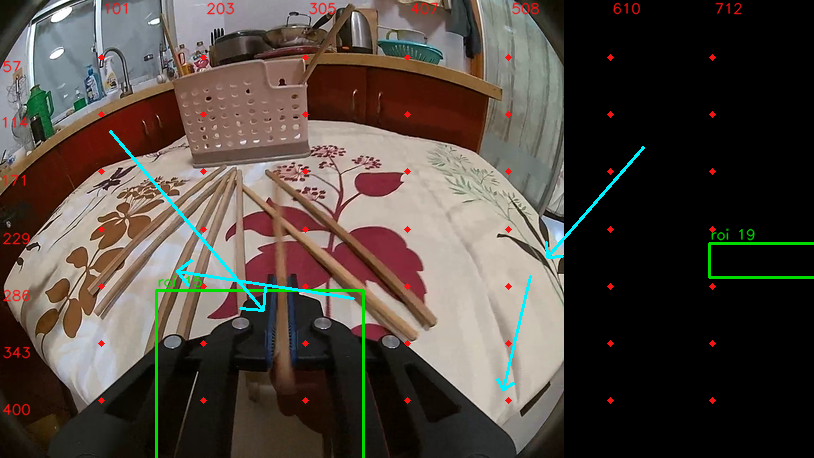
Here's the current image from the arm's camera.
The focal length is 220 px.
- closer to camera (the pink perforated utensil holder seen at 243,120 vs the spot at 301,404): The spot at 301,404.
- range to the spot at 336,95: 595 millimeters.
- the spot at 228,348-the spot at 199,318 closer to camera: The spot at 228,348.
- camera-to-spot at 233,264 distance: 161 millimeters.
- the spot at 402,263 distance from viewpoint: 146 millimeters.
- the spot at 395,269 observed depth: 143 millimeters.
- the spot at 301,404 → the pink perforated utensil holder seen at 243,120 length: 300 millimeters.
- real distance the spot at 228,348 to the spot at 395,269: 128 millimeters.
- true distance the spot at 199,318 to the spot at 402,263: 150 millimeters.
